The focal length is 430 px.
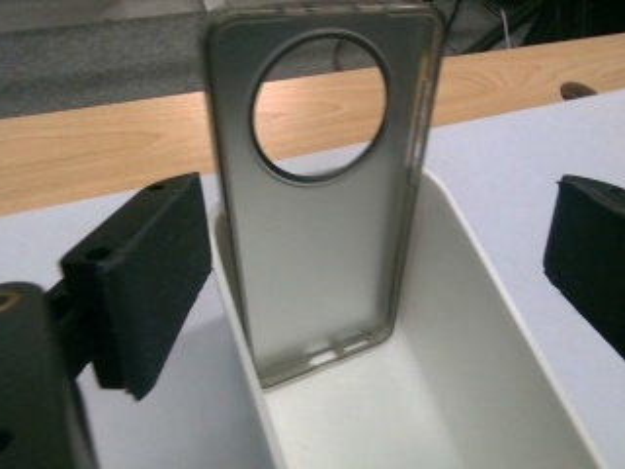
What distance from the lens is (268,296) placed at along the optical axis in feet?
0.60

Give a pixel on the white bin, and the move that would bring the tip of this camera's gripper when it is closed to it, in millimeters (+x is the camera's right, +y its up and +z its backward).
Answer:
[483, 389], offset (56, -69, -63)

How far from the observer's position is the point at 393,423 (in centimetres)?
20.9

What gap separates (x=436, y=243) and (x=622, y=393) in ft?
0.54

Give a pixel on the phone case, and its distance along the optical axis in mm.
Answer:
[323,213], 168 mm

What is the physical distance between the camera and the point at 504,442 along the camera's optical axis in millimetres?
164

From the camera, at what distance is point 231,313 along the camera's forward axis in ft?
0.43

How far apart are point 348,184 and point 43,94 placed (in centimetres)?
127.8

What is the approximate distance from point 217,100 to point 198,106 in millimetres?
231

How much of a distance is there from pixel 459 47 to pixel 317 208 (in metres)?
1.56

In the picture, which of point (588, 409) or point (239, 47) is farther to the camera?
point (588, 409)

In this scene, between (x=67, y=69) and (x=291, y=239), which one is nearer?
(x=291, y=239)

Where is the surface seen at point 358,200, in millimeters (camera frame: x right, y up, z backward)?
(19, 14, -171)

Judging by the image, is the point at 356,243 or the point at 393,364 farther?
the point at 393,364

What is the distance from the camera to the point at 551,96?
0.40 meters

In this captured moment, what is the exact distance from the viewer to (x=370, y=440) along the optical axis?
0.20 metres

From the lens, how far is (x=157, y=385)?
210mm

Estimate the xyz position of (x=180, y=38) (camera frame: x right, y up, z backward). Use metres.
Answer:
(-0.407, 0.612, -1.358)

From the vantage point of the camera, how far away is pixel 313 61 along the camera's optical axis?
1352mm
